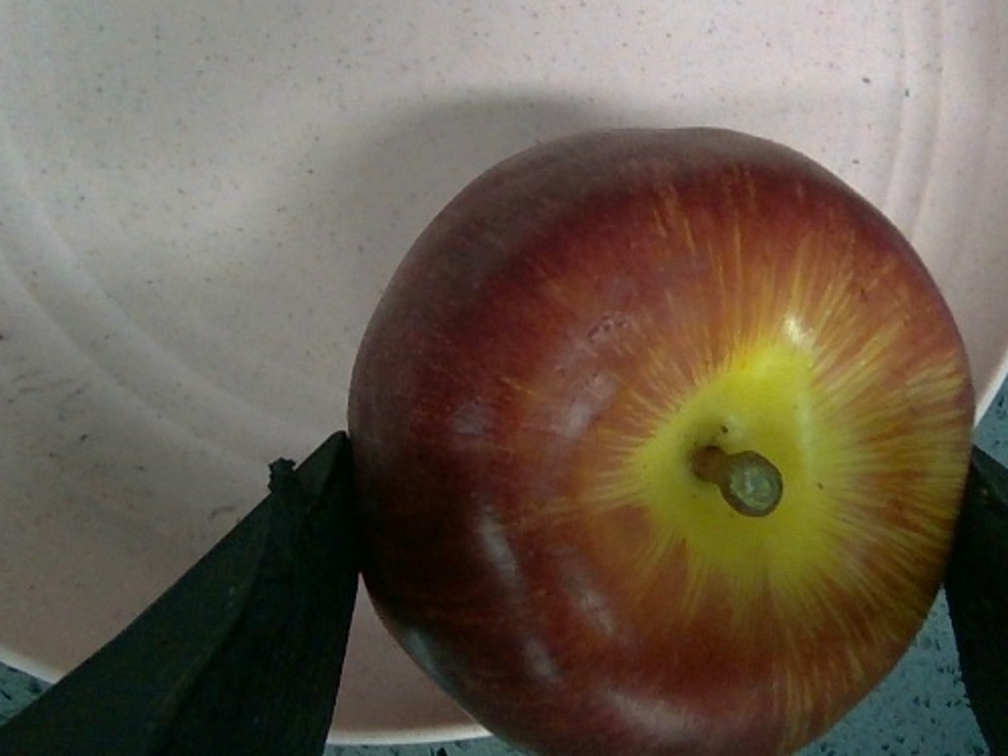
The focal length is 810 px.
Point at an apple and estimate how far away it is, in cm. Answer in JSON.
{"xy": [662, 395], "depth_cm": 7.8}
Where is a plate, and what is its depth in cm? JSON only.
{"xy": [226, 55], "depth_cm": 13.1}
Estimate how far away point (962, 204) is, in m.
0.16
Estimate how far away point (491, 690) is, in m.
0.08
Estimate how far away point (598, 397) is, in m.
0.08
